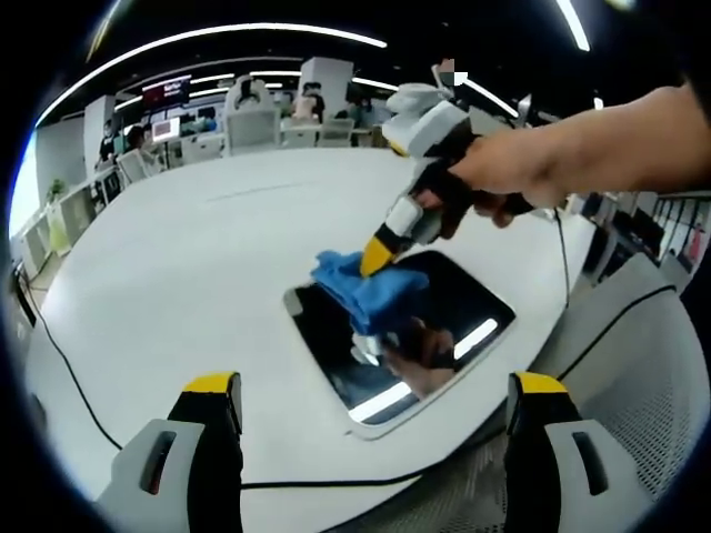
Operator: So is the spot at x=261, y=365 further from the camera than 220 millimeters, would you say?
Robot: no
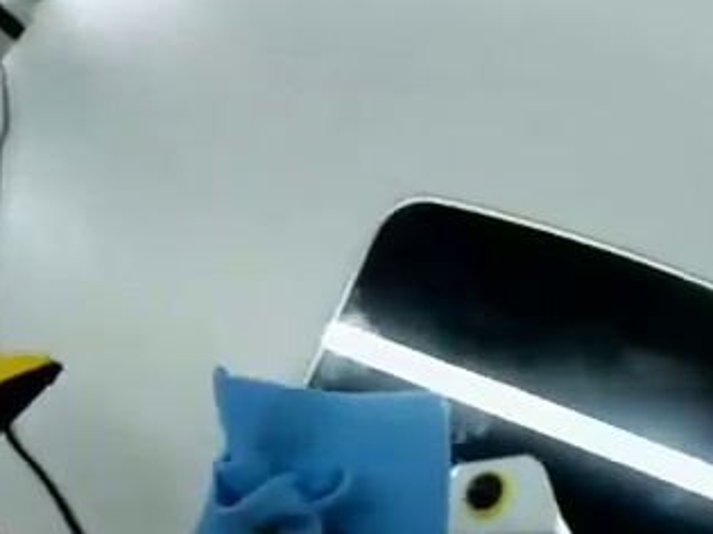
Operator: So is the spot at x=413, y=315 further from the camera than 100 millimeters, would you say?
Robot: yes
